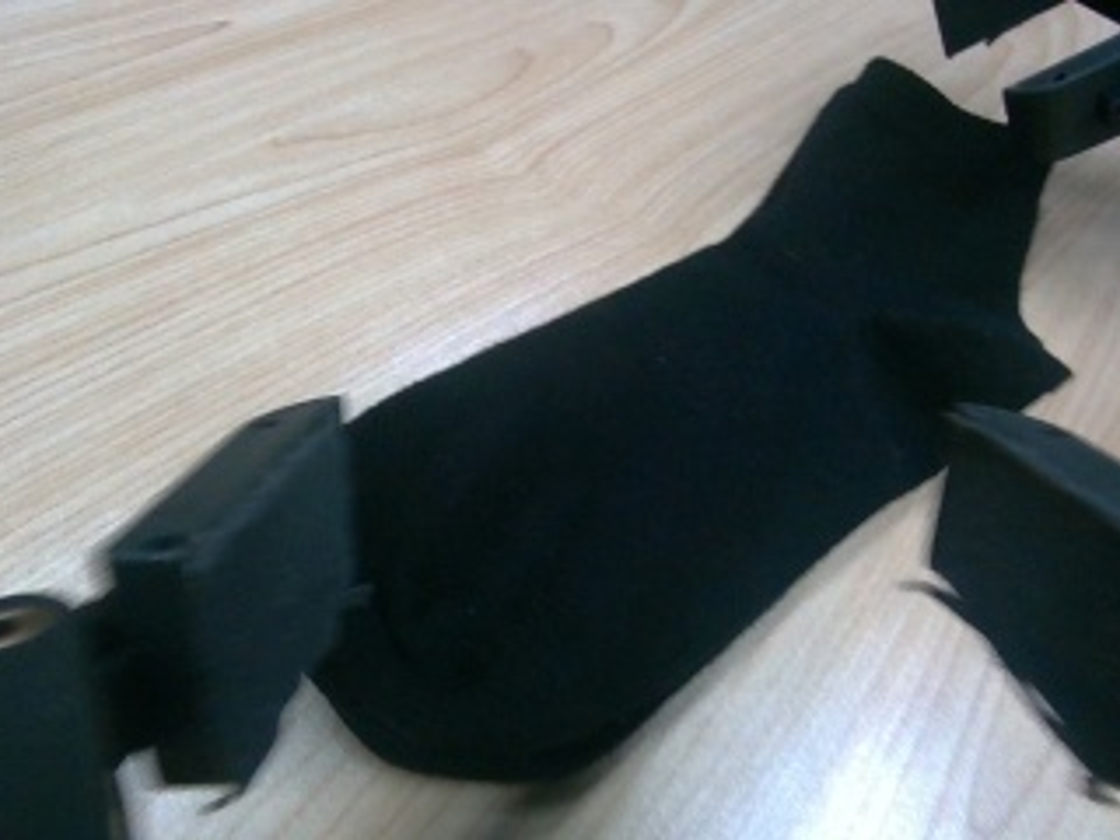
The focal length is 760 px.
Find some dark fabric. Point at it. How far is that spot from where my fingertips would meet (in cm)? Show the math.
Where the fingertips would meet: pixel (639, 471), depth ≈ 11.4 cm
Dark fabric: pixel (617, 477), depth ≈ 15.5 cm
Ahead = object depth - fingertip depth = 15.5 - 11.4 = 4.1 cm
Right of the fingertips ≈ -0.1 cm
Down from the fingertips ≈ 0.4 cm
Total distance = sqrt(ahead^2 + right^2 + down^2) = sqrt(4.1^2 + (-0.1)^2 + 0.4^2) = 4.1 cm
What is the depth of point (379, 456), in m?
0.142
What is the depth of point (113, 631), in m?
0.064
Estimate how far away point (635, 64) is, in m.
0.271
